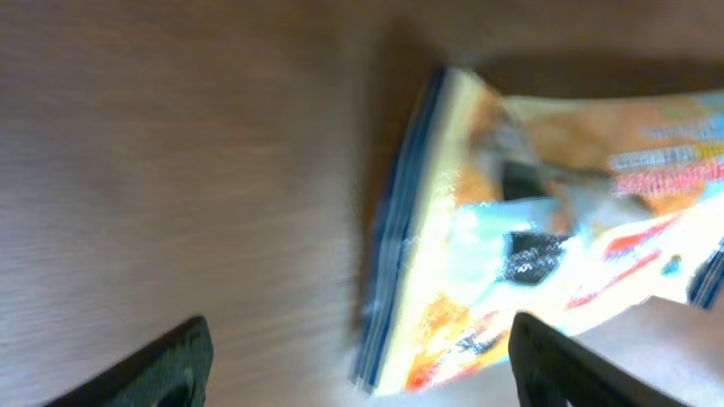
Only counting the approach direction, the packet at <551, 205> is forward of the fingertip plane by 32 mm.
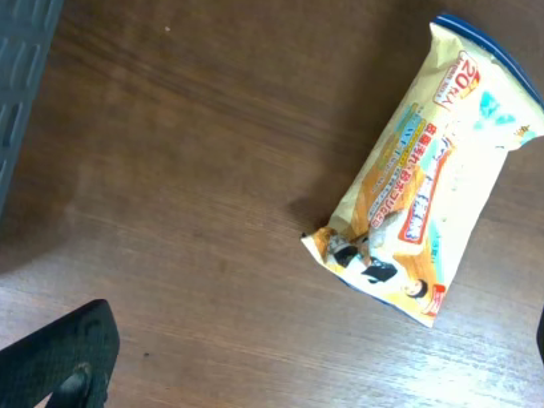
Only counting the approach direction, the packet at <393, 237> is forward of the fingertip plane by 174 mm.
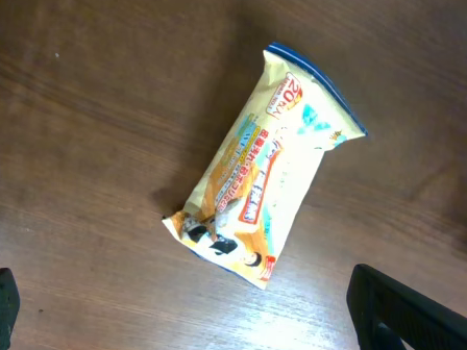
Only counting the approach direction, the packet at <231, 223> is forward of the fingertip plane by 172 mm.
